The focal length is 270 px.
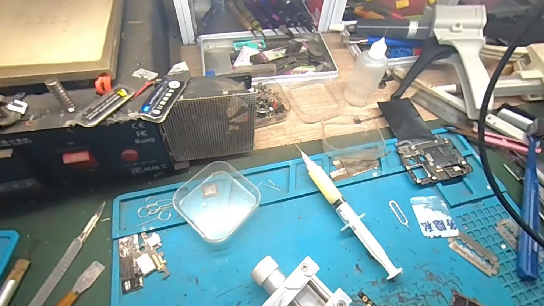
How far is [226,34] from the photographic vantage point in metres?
0.39

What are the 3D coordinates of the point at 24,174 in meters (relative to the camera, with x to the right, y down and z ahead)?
(-0.191, 0.017, 0.211)

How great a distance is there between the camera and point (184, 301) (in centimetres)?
21.1

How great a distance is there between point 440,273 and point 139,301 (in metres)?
0.25

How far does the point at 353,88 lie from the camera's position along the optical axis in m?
0.33

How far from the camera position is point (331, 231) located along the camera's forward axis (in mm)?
249

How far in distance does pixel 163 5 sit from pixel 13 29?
8.47 inches

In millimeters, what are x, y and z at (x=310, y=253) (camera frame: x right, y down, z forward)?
(33, 88, 237)

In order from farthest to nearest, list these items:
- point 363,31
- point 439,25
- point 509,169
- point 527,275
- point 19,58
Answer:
1. point 363,31
2. point 439,25
3. point 509,169
4. point 527,275
5. point 19,58

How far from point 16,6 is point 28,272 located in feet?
0.73

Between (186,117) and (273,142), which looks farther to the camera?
(273,142)

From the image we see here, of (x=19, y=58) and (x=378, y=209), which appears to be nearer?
(x=19, y=58)

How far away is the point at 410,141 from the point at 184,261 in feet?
0.86

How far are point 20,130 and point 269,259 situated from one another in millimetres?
200

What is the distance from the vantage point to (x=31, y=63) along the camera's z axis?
194 mm

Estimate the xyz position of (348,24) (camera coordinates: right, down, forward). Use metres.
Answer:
(0.115, -0.195, 0.412)

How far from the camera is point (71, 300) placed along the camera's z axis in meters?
0.21

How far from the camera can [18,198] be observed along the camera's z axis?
0.803 feet

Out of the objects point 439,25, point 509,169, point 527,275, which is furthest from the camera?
point 439,25

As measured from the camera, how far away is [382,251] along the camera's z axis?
0.758 feet

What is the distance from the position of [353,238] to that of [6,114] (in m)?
0.28

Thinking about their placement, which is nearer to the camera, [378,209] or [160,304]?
[160,304]

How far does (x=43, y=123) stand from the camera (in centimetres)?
19.2
